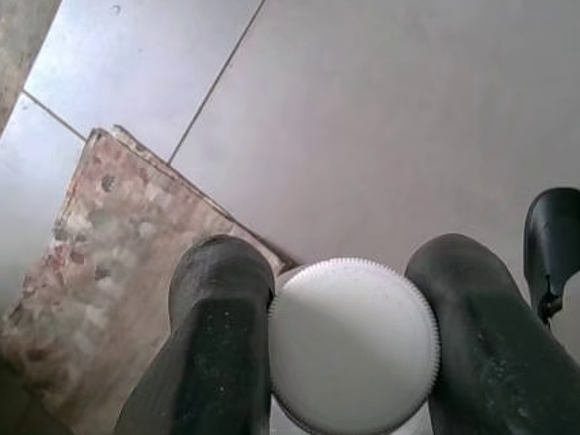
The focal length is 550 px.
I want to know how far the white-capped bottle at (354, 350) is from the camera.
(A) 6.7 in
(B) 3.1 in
B
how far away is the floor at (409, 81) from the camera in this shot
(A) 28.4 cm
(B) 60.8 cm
B
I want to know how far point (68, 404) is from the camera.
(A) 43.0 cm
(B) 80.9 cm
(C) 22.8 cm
B
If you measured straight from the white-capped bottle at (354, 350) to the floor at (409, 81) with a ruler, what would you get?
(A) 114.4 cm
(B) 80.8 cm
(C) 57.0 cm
C
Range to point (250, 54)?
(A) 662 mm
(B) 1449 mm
A
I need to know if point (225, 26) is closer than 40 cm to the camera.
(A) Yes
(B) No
B
